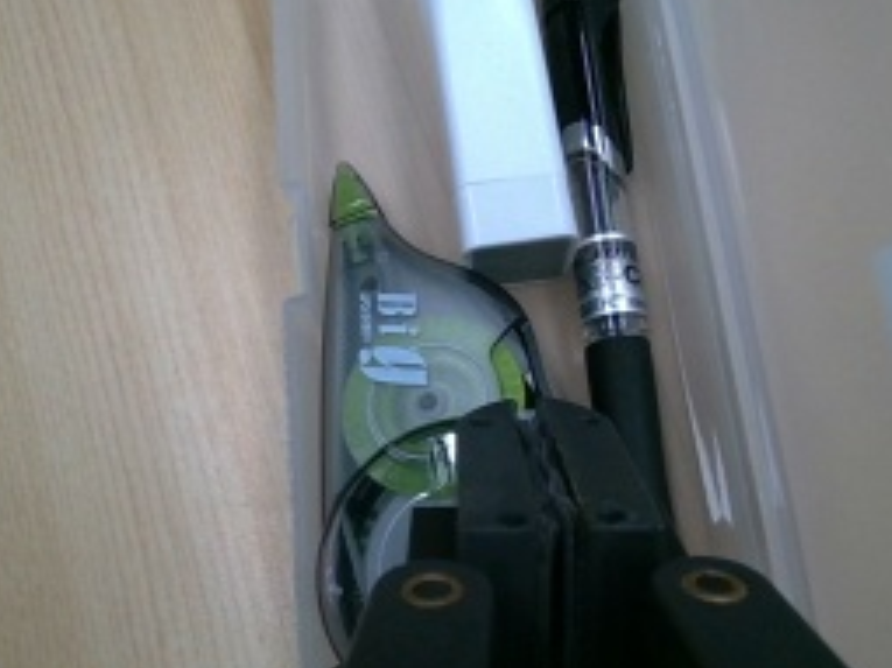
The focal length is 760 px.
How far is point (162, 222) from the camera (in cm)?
15.4
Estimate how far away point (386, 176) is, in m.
0.155
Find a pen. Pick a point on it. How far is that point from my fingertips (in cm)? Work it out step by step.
Where the fingertips would meet: pixel (524, 453), depth ~ 11.2 cm
Pen: pixel (606, 285), depth ~ 13.2 cm
Ahead = object depth - fingertip depth = 13.2 - 11.2 = 2.0 cm
Right of the fingertips ~ 1.6 cm
Down from the fingertips ~ -2.8 cm
Total distance = sqrt(ahead**2 + right**2 + down**2) = sqrt(2.0**2 + 1.6**2 + (-2.8)**2) = 3.8 cm
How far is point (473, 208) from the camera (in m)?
0.130
